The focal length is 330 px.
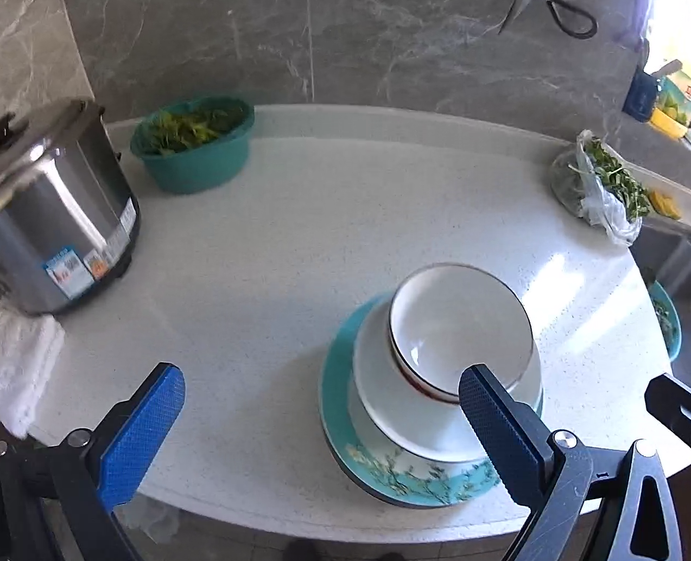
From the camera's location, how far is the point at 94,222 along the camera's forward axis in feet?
1.073

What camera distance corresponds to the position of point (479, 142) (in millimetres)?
606

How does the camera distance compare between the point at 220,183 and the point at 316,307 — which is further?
the point at 220,183

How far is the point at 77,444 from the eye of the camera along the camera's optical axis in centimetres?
6.1

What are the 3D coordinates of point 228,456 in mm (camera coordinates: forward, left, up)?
(291, 115, -180)

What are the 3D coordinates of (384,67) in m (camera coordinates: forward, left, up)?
(0.521, -0.077, 0.387)

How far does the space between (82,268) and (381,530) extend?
0.456 metres

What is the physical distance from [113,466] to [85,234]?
0.380 metres

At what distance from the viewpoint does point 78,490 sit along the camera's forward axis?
46 millimetres

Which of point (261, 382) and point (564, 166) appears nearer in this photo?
point (261, 382)

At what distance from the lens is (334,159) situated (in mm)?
571

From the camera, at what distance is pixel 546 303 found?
40.9cm

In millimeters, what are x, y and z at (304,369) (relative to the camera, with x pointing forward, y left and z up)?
(351, 44, -96)

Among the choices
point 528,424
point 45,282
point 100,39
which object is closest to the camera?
point 528,424

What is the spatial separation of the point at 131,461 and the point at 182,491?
274 mm

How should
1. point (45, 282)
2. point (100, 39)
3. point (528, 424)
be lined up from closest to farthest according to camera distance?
point (528, 424) → point (45, 282) → point (100, 39)

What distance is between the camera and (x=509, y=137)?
58.8 cm

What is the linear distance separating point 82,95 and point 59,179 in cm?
48.5

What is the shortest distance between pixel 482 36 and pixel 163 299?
67.5 cm

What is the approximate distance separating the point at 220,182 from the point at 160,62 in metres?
0.321

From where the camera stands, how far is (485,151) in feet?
2.029

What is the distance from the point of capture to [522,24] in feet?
1.330
